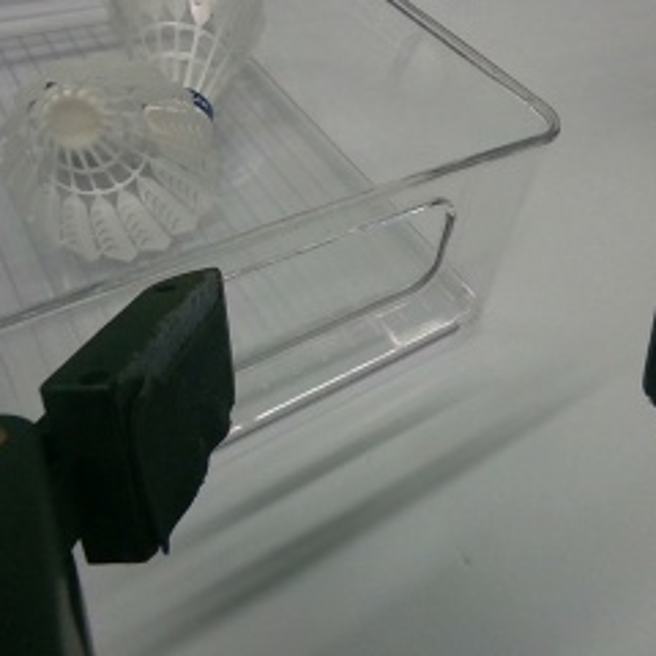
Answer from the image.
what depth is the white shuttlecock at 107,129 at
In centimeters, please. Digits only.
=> 21.5
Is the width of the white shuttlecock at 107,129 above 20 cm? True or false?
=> False
